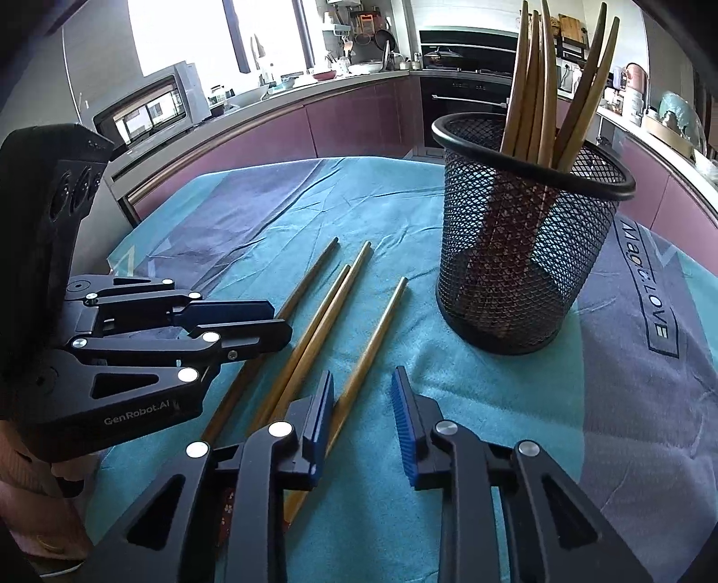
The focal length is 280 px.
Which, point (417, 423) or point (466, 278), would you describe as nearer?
point (417, 423)

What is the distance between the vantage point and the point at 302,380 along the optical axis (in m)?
0.128

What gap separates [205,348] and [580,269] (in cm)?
14.9

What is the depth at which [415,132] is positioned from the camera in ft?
5.966

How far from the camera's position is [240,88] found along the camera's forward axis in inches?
36.49

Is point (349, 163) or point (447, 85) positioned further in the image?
point (447, 85)

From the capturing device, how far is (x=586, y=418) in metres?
0.091

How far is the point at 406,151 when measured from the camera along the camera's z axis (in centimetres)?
190.3

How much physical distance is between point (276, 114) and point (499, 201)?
0.902 metres

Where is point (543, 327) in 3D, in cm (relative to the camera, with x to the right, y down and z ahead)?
(8.5, 0.8, 10.8)

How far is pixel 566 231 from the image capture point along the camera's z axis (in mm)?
70

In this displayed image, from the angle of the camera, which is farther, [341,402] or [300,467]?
[341,402]

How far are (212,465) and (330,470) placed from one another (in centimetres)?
5.6

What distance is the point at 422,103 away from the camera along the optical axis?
1602 mm

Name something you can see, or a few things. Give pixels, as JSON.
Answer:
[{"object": "blown-out window", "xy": [188, 35]}]

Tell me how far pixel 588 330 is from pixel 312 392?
157 millimetres

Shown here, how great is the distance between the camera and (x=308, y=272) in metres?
0.174

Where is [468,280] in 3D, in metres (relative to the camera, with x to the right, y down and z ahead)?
(0.046, -0.013, 0.113)
